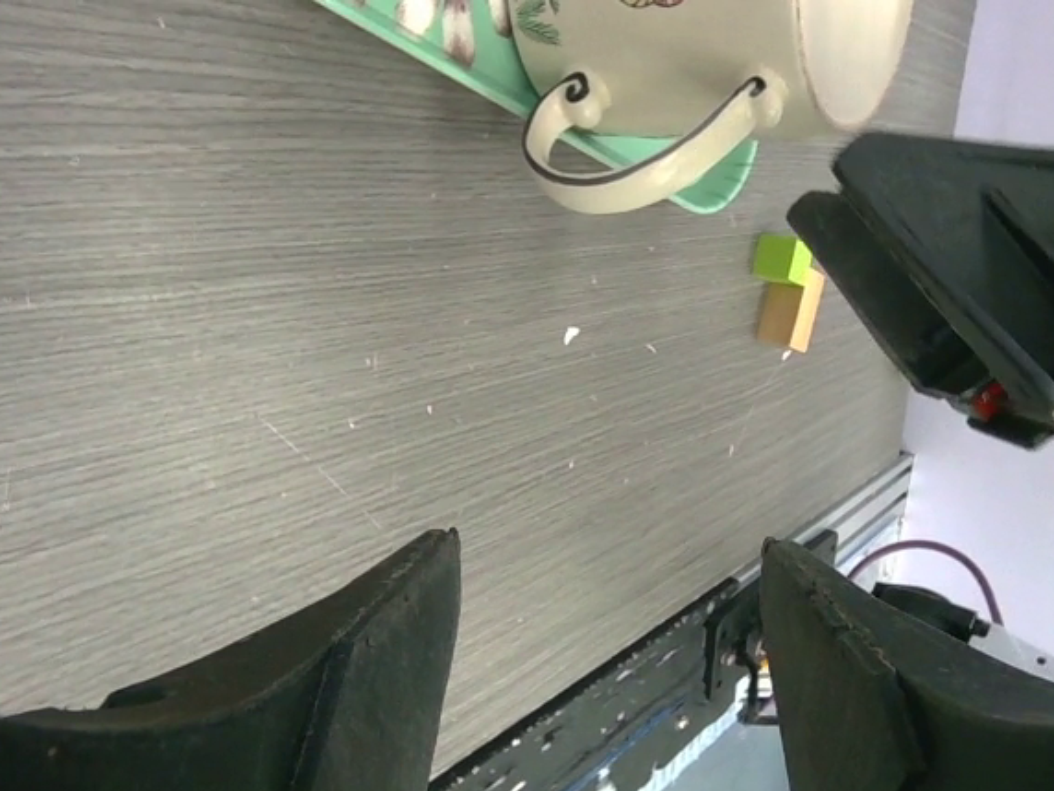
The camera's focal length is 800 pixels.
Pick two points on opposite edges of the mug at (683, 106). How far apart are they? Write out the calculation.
True size ≈ 11.7 cm
Opposite edges: (535, 106), (876, 106)
Size in pixels = 876 - 535 = 341 px
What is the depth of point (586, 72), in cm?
27.0
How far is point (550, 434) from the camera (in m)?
0.36
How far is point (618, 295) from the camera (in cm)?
38.1
